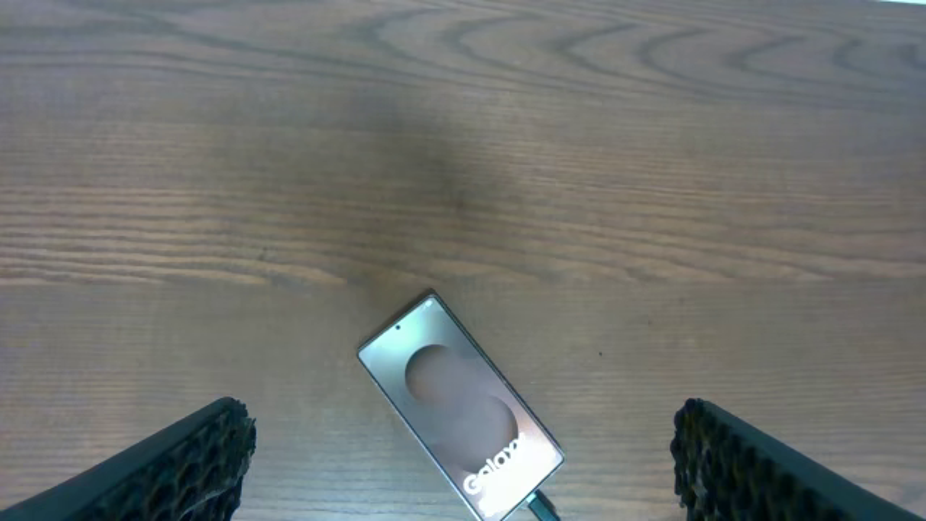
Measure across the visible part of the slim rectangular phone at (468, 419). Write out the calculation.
Physical size ≈ 16.3 cm
Edges: (390, 323), (529, 495)
Size in the image = √((529 - 390)² + (495 - 323)²) = 221 px
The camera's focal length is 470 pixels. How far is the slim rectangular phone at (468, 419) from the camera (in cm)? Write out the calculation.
Distance from the camera = focal length × physical size / size in the image = 470 × 16.3 / 221 = 34.7 cm
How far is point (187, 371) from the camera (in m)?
0.344
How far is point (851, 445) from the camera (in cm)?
39.2
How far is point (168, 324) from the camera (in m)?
0.352
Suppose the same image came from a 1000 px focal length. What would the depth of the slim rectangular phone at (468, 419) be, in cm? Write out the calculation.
Distance from the camera = focal length × physical size / size in the image = 1000 × 16.3 / 221 = 73.8 cm
